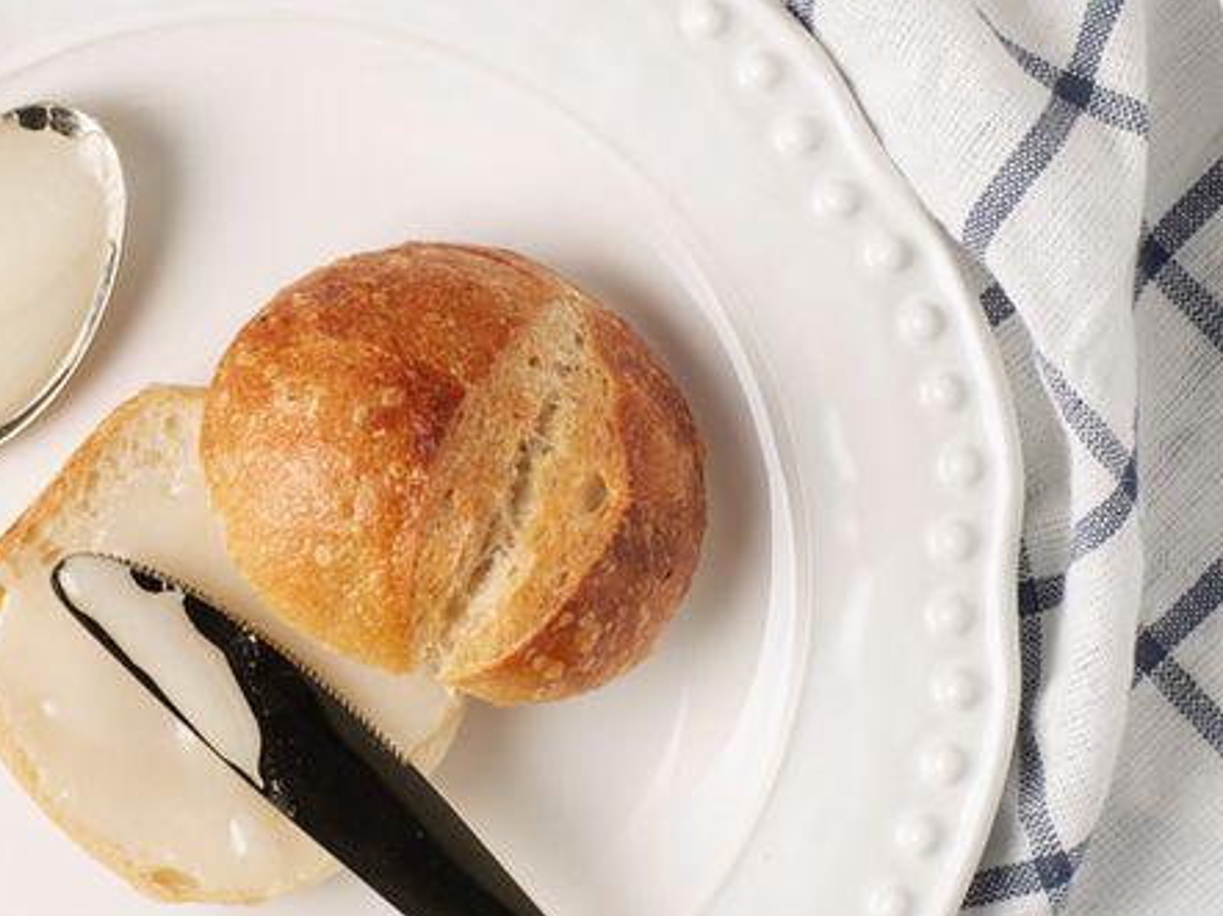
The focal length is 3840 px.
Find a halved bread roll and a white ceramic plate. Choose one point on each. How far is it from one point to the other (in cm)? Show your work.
Halved bread roll: at (103, 709), depth ≈ 54.8 cm
White ceramic plate: at (253, 167), depth ≈ 56.4 cm
Difference in the image plane ≈ 8.0 cm
Depth difference = 56.4 − 54.8 = 1.6 cm
Distance = √(difference in the image plane² + depth difference²) = √(8.0² + 1.6²) = 8.2 cm
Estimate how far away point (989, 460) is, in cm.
55.6
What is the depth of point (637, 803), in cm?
56.3
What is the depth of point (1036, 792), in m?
0.560
